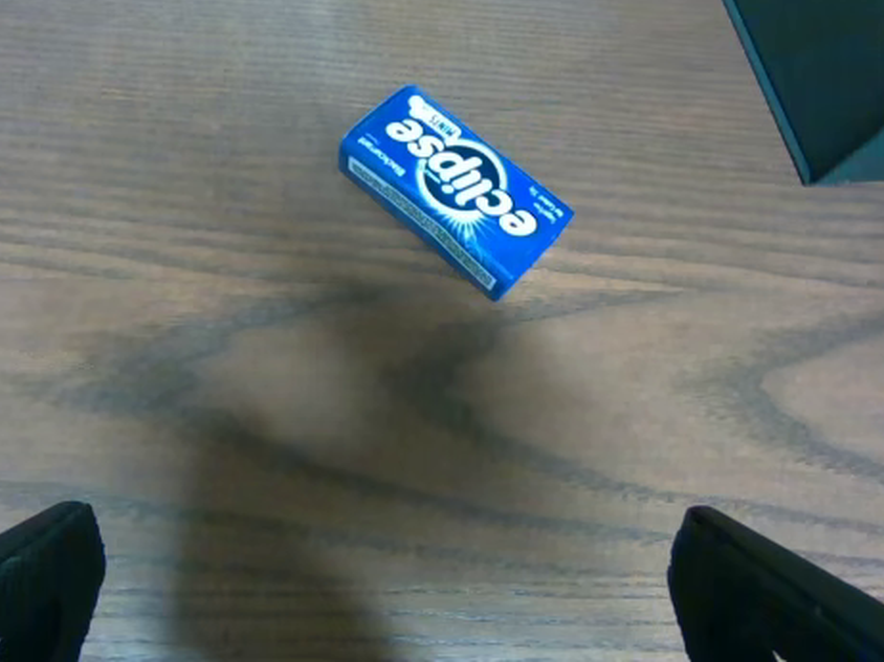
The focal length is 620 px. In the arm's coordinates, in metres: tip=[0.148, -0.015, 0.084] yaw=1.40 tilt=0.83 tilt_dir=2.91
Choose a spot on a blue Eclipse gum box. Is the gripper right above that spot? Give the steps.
Blue Eclipse gum box: pixel (446, 184)
Going straight down, the gripper lands at: (354, 550)
Offset right in the picture ≈ 0.027 m
Offset up in the picture ≈ 0.115 m
Picture right, in the arm's axes = (cos(yaw), sin(yaw)) = (cos(1.40), sin(1.40)) = (0.170, 0.985)
Picture up, in the arm's axes = (-sin(yaw), cos(yaw)) = (-0.985, 0.170)
Move = offset right × picture right + offset up × picture up = 0.027 × (0.170, 0.985) + 0.115 × (-0.985, 0.170) = (-0.109, 0.046) m
New position = tip + move = (0.148, -0.015) + (-0.109, 0.046) = (0.039, 0.031) m
Length of the move = √((-0.109)² + 0.046²) = 0.118 m
Lined up (within 0.02 m)? 0.118 ≥ 0.02, so no
